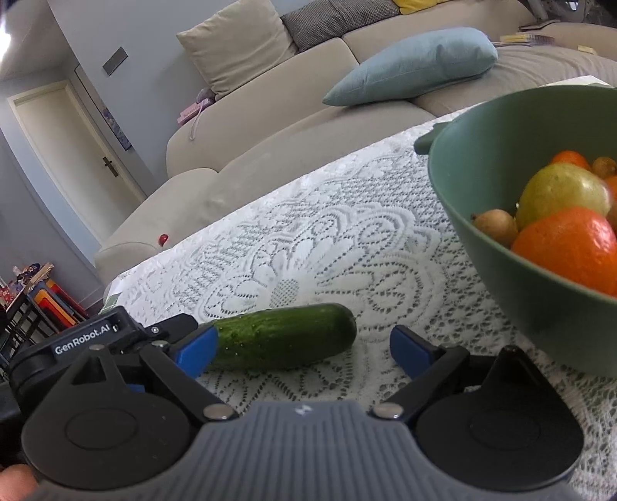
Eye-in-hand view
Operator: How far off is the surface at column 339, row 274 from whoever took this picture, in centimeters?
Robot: 22.9cm or so.
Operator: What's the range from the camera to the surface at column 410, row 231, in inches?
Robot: About 8.7in.
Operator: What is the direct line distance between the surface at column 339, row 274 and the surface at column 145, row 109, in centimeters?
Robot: 158.0cm or so.
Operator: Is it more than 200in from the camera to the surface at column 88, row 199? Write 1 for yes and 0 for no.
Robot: 0
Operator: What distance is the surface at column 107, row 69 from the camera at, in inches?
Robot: Roughly 42.3in from the viewpoint.
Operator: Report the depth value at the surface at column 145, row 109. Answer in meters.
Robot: 1.242m, roughly.
